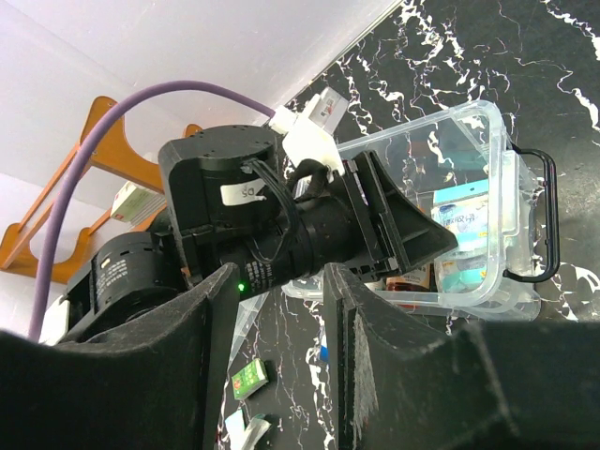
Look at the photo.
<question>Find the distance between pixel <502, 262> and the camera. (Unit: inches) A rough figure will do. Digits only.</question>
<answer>10</answer>
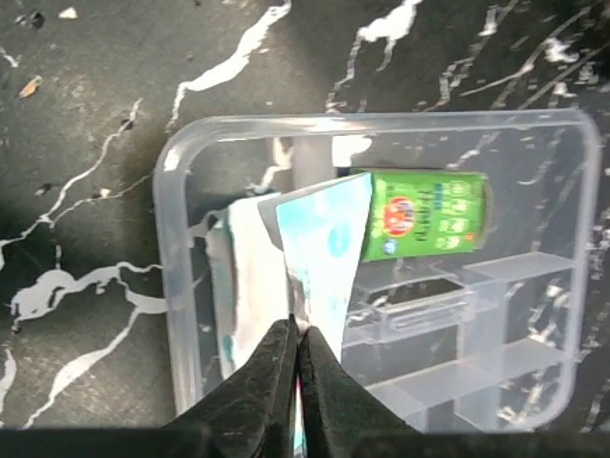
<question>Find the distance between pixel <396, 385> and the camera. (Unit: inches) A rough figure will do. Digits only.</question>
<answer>10</answer>
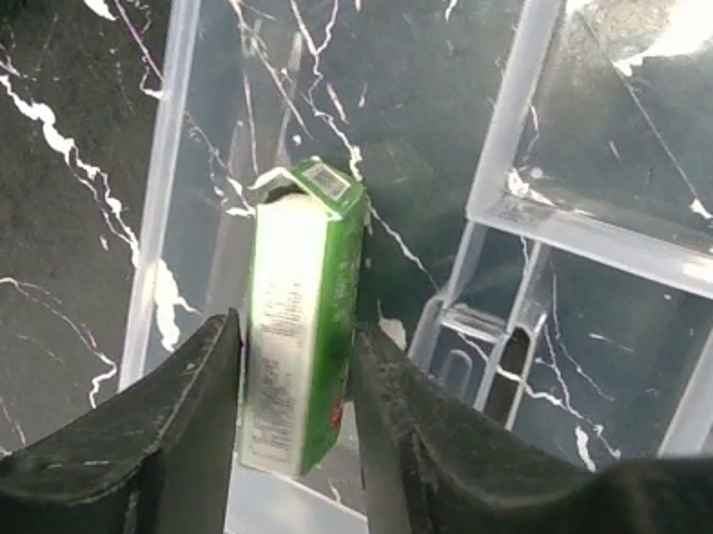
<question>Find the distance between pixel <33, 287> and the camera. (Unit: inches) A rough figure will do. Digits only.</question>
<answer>8</answer>
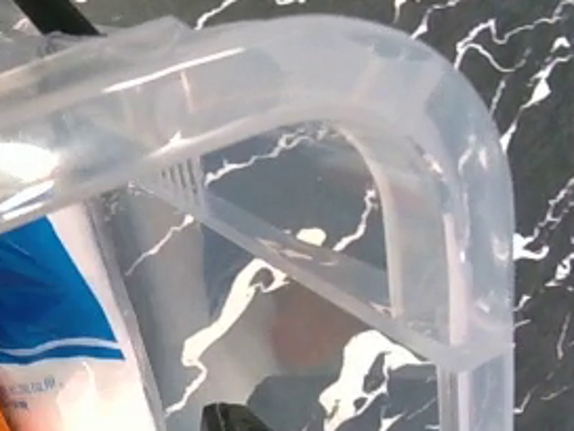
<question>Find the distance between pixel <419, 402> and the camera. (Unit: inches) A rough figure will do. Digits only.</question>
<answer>11</answer>
